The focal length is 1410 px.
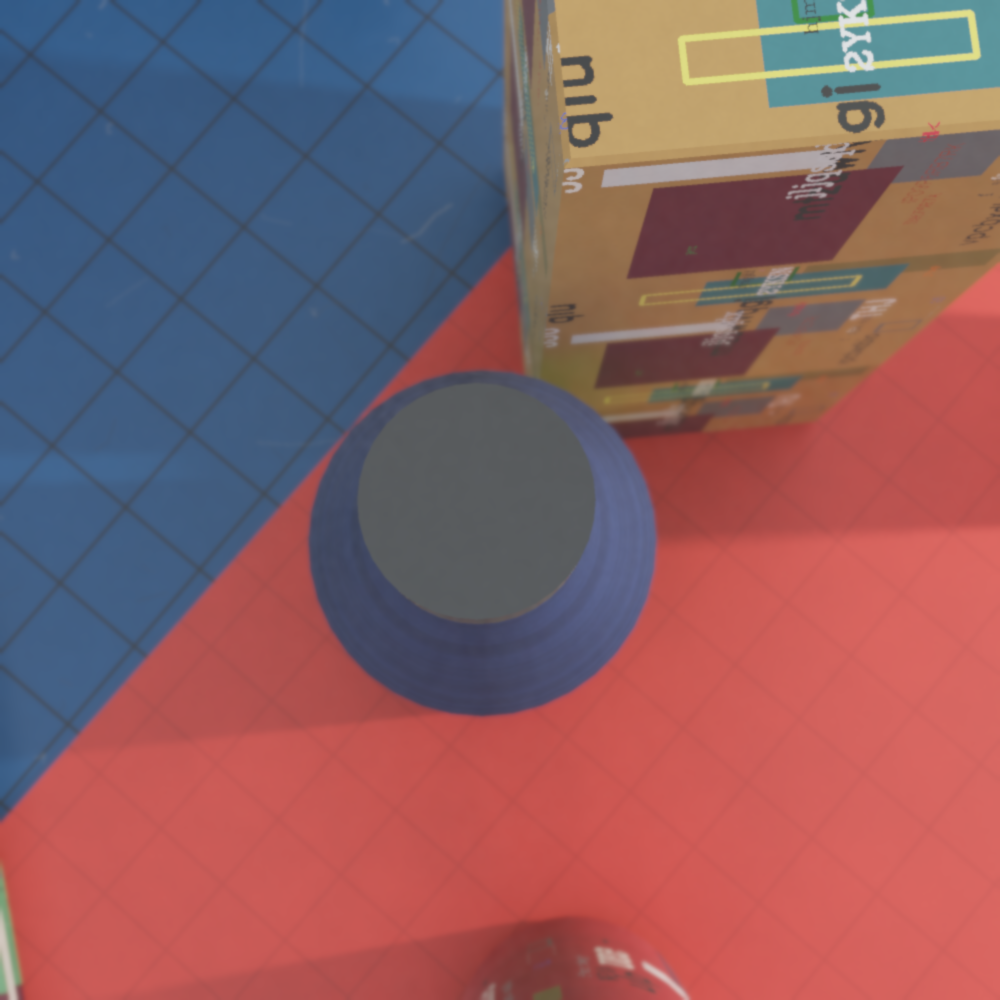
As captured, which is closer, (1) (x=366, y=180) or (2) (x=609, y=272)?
(2) (x=609, y=272)

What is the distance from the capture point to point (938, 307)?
0.782ft

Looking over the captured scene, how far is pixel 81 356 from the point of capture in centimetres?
34.5

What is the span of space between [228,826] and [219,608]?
5.1cm

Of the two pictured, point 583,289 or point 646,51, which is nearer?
point 646,51

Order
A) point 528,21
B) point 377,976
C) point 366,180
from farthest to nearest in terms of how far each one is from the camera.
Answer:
point 366,180 > point 377,976 > point 528,21

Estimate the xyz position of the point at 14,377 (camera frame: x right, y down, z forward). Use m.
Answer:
(-0.118, -0.030, 0.344)

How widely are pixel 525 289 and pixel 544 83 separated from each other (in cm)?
11.4

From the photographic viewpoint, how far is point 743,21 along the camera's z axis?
159mm

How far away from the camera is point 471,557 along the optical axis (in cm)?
17.7

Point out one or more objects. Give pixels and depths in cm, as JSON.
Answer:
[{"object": "bottle", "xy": [482, 543], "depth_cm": 17.7}]

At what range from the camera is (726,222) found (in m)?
0.182

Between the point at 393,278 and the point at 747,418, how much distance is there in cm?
9.3

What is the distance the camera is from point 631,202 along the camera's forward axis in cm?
17.1

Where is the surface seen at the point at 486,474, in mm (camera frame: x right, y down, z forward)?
(-2, -3, 178)

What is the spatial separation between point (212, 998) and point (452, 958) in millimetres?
56

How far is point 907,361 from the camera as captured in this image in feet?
1.124

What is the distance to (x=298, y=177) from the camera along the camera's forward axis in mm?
351
